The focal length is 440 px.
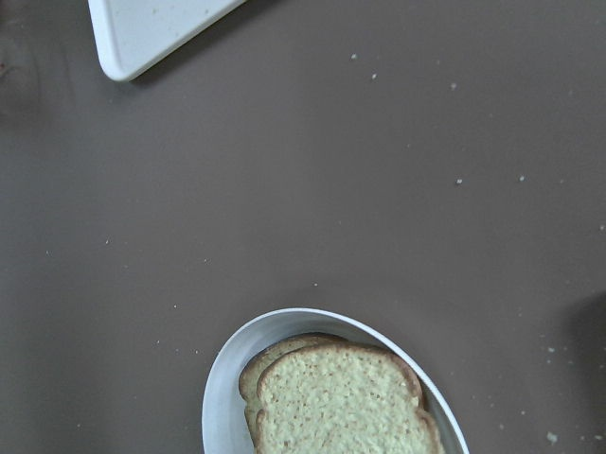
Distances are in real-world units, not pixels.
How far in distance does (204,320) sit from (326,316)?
0.453ft

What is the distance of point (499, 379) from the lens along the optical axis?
0.251m

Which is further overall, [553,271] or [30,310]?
[30,310]

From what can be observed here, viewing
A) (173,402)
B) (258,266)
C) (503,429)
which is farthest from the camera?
(173,402)

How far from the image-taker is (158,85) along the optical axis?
1.275 ft

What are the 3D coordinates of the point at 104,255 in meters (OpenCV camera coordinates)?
(-0.201, 0.030, 0.440)

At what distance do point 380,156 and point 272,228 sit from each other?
0.099m

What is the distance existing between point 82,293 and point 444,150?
394 millimetres

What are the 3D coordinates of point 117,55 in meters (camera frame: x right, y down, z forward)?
(-0.173, -0.158, 0.405)

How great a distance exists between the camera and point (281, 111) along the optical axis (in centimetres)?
32.1

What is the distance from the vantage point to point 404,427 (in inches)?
9.40

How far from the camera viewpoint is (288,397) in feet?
0.886

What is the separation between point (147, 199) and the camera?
40.3cm

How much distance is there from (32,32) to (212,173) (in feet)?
1.060

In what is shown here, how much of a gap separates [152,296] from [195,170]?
12.6cm

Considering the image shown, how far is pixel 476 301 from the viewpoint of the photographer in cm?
25.6

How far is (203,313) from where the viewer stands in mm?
371

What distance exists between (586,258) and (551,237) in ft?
0.063

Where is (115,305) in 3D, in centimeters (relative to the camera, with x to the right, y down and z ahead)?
(-18.7, 8.0, 43.4)

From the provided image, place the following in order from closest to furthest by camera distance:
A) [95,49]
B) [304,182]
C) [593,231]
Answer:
1. [593,231]
2. [304,182]
3. [95,49]

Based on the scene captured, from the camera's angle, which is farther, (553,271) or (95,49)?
(95,49)

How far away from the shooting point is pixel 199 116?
364mm

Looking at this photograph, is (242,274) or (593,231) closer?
(593,231)
